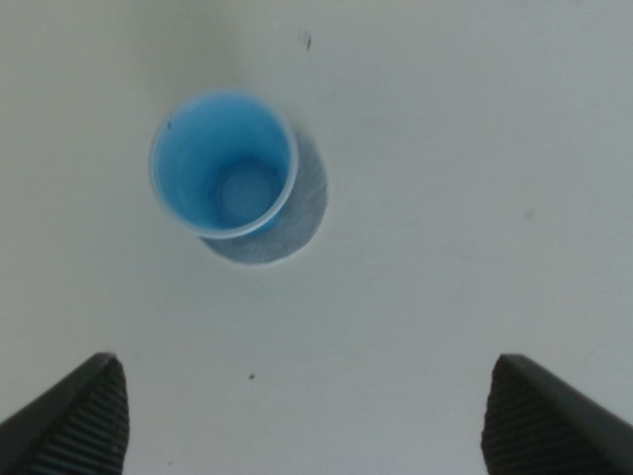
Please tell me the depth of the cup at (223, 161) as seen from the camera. 14.1 inches
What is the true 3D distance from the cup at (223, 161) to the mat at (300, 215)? 2.2 inches
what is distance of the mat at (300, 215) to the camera 14.2 inches
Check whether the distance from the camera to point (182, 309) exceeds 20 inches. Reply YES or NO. NO
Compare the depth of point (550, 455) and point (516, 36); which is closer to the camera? point (550, 455)
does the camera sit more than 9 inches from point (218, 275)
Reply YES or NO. YES
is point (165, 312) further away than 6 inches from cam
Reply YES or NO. YES
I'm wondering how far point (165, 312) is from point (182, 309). 0.4 inches
